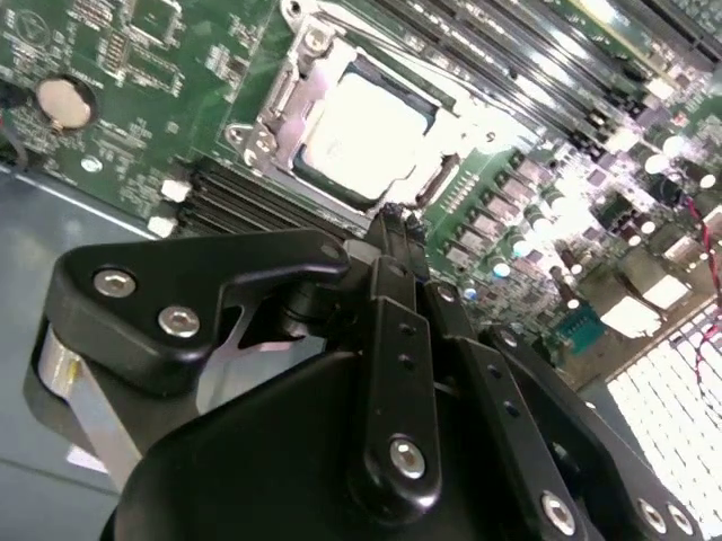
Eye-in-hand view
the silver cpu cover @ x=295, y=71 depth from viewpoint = 173 mm
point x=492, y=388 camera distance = 86 mm
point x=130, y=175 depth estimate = 205 mm
